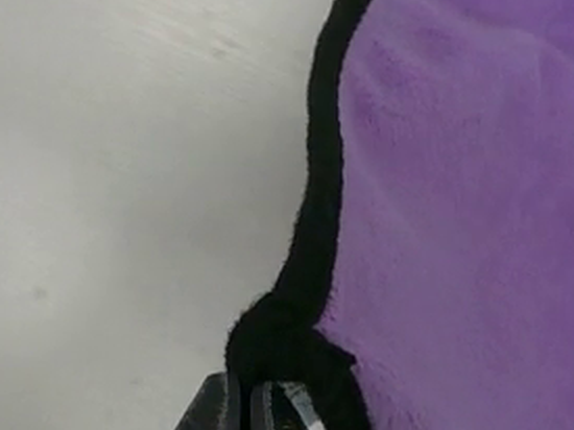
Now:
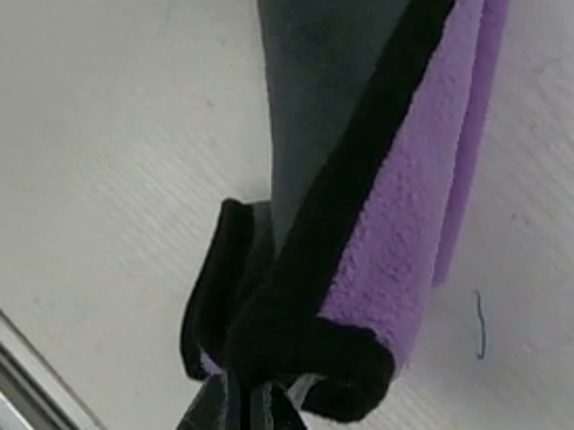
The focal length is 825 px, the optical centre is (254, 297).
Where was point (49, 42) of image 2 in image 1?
out of view
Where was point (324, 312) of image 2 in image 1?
moved
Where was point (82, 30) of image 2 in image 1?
out of view
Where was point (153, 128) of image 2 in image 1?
out of view
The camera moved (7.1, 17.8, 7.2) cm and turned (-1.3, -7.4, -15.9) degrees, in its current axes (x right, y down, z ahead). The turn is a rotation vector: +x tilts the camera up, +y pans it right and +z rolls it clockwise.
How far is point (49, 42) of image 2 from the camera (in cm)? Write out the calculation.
In image 1: out of view, so can't triangulate
Depth by eye ≈ 33.4 cm
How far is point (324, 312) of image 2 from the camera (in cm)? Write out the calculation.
In image 1: it moved, so can't triangulate
Depth by eye ≈ 13.2 cm
